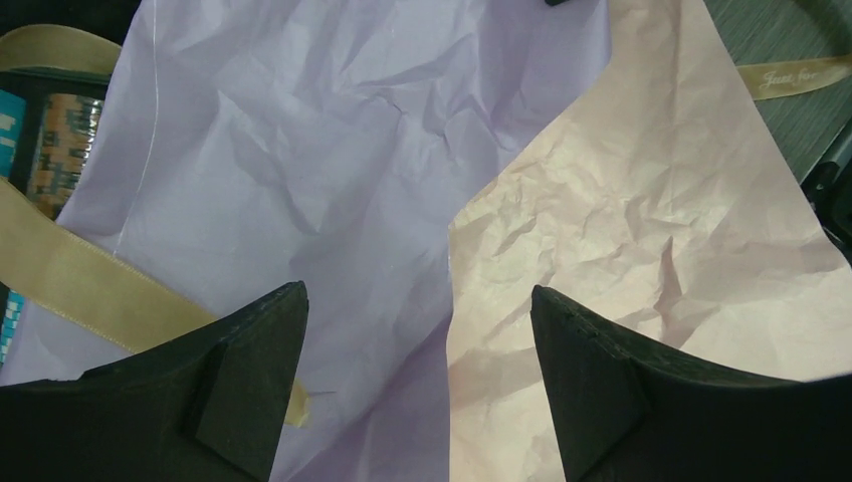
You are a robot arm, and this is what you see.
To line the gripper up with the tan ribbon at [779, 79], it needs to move 24.8 cm right.
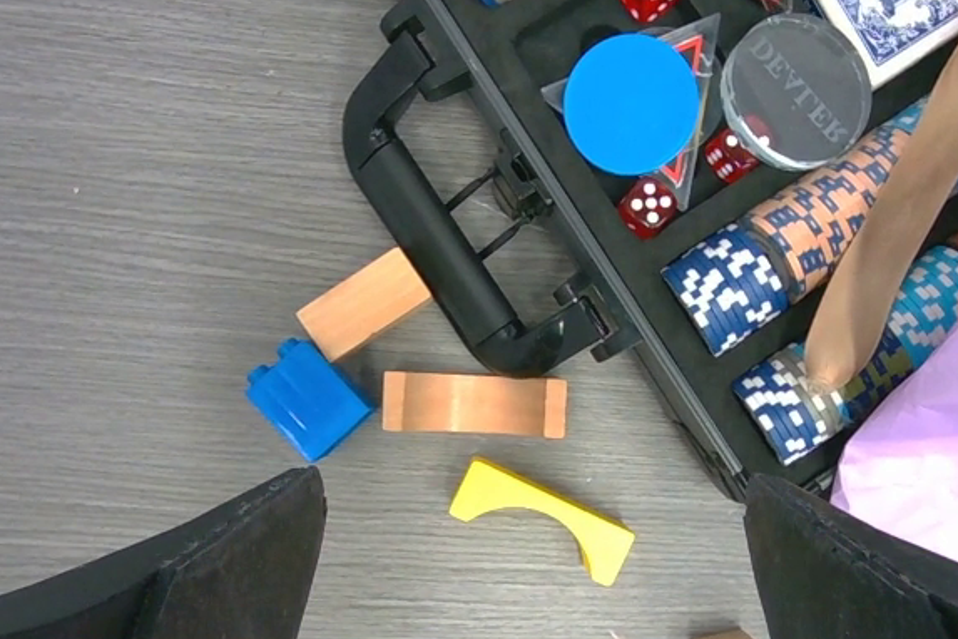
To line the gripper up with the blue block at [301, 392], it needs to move 9.2 cm left.
